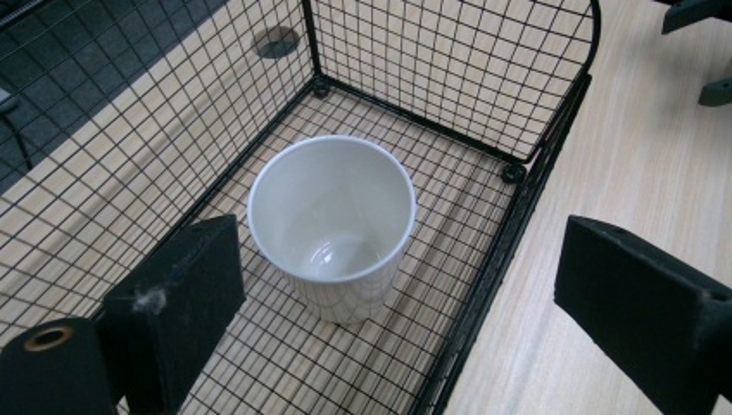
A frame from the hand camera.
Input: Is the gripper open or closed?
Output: It is open
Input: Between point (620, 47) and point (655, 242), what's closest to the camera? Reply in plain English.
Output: Point (655, 242) is in front.
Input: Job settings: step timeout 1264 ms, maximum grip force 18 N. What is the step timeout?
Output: The step timeout is 1264 ms.
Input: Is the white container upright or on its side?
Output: Upright
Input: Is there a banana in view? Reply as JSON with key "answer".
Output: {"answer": "no"}
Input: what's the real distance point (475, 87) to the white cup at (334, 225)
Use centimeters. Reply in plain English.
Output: Looks like 19.4 centimeters.
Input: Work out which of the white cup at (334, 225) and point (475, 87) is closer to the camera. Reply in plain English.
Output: Closer: the white cup at (334, 225)
